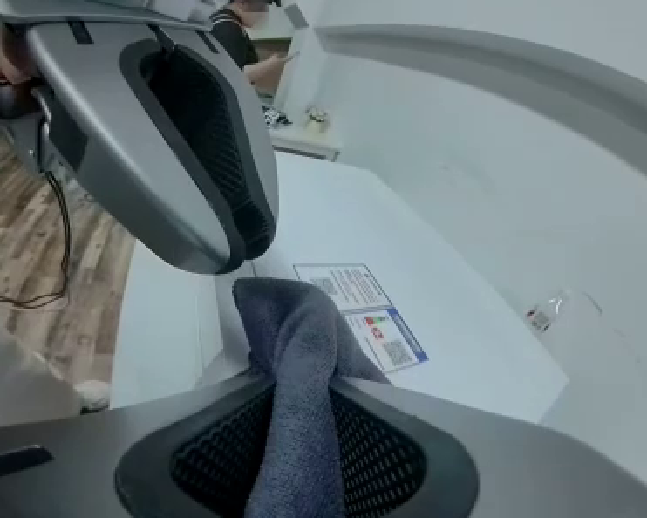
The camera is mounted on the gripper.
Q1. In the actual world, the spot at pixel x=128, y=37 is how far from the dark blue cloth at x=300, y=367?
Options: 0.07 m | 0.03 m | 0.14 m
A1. 0.14 m

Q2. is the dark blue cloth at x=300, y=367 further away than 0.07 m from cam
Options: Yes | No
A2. Yes

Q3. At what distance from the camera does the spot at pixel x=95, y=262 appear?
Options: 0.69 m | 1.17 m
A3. 1.17 m

